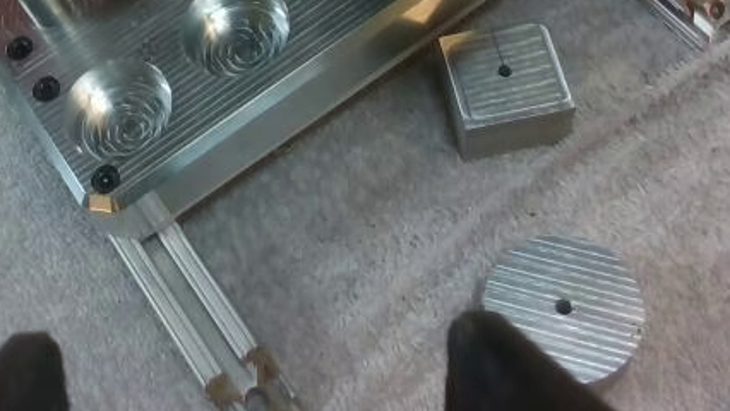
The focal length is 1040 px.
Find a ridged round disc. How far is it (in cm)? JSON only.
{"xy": [568, 291], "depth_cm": 34.1}
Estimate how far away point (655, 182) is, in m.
0.38
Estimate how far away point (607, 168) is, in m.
0.39
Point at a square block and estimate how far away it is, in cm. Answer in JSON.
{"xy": [511, 103], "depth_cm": 37.4}
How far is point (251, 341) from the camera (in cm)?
36.0
